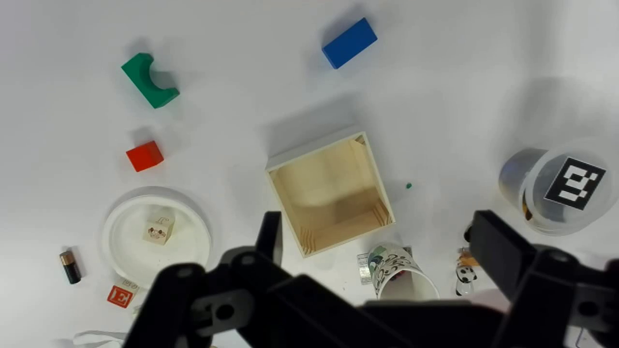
Q: is the camera less than 1 metre away from the open wooden box at (334, 193)
(Y/N)
A: Y.
Q: How distant is the open wooden box at (334, 193) from the point at (506, 89), in metres?
A: 0.270
Q: In this picture, how far from the camera is the point at (240, 97), in metres?
A: 0.468
